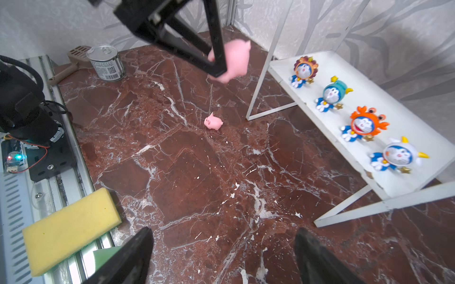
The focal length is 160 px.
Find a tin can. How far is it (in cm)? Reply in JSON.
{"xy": [105, 63], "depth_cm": 43.5}
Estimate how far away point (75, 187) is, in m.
0.314
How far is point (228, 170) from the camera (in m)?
0.372
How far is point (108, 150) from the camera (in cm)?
36.4
